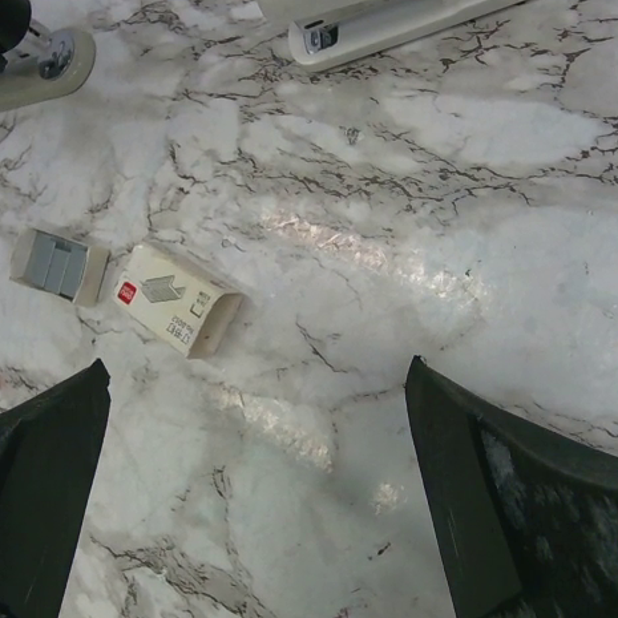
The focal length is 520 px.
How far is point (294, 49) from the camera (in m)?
0.215
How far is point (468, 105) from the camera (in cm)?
18.8
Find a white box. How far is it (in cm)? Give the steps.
Pixel: (184, 303)
Edges: (154, 331), (197, 264)
Apparent span = √((197 - 154)² + (331 - 264)²) = 80 px
Physical span ≈ 3.4 cm
Distance from the camera = focal length · physical span / apparent span = 520 · 3.4 / 80 = 22.1 cm
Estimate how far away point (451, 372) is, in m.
0.180
